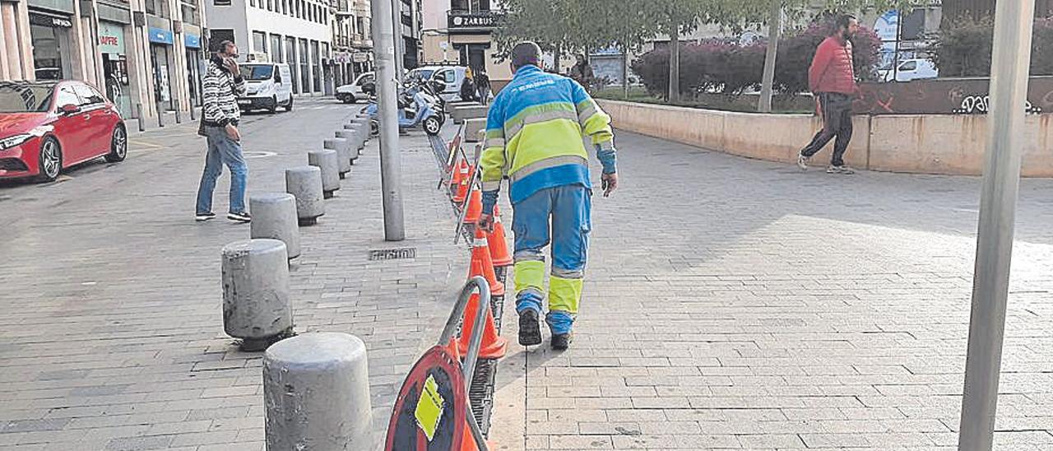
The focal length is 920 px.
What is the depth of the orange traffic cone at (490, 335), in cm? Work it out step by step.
Edges: (478, 294), (478, 357)
True span ~ 34.1 cm
Apparent span = 357 - 294 = 63 px
Distance = focal length * true span / apparent span = 920 * 34.1 / 63 = 498.0 cm
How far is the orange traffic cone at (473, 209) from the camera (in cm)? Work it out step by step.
Edges: (477, 189), (470, 223)
True span ~ 31.1 cm
Apparent span = sqrt((477 - 470)**2 + (223 - 189)**2) = 35 px
Distance = focal length * true span / apparent span = 920 * 31.1 / 35 = 817.5 cm
